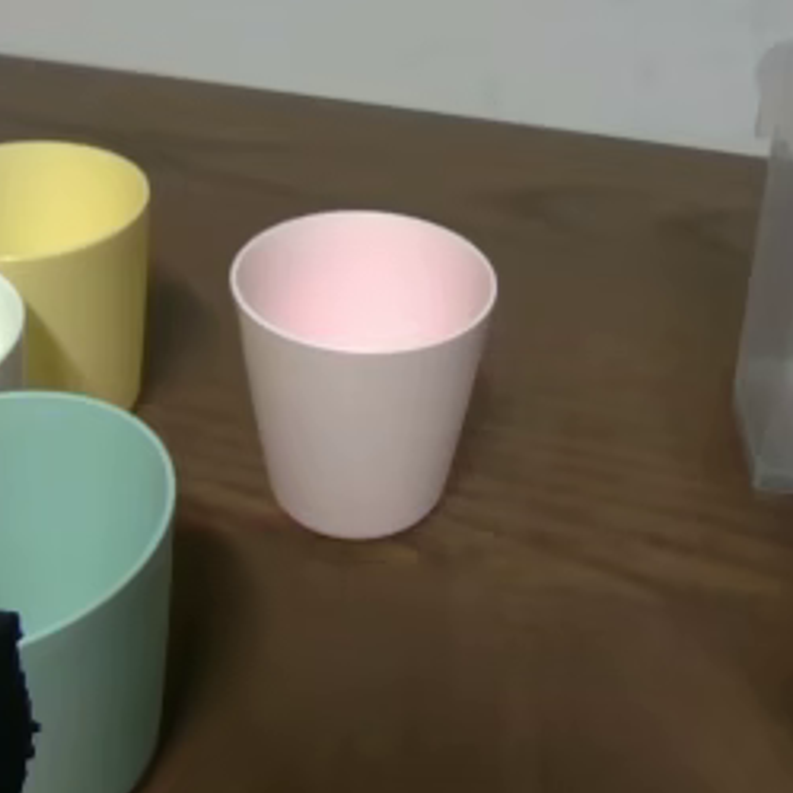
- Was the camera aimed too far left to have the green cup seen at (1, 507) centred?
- no
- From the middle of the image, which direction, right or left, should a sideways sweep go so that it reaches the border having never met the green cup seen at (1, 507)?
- right
